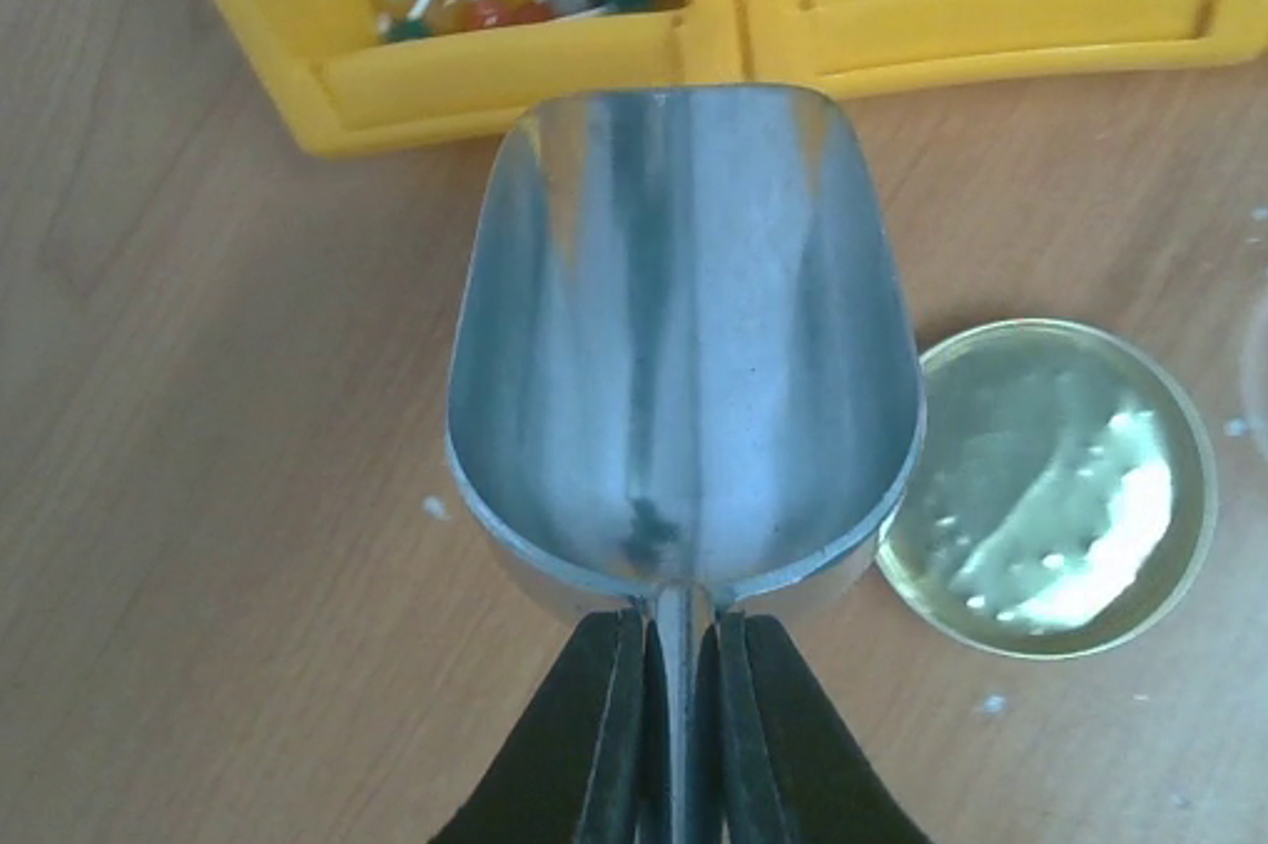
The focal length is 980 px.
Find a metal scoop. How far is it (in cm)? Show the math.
Location: (688, 392)
Opposite edges: (467, 499), (898, 499)
Apparent size = 898 - 467 = 431 px
Real size ≈ 5.2 cm
Depth = focal length · real size / apparent size = 980 · 5.2 / 431 = 11.8 cm
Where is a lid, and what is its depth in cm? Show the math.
Location: (1047, 534)
Opposite edges: (1020, 656), (1092, 331)
Apparent size = √((1092 - 1020)² + (656 - 331)²) = 333 px
Real size ≈ 8.6 cm
Depth = focal length · real size / apparent size = 980 · 8.6 / 333 = 25.3 cm
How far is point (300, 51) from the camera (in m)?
0.24
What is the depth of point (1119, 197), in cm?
25.5
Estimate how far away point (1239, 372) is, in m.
0.25
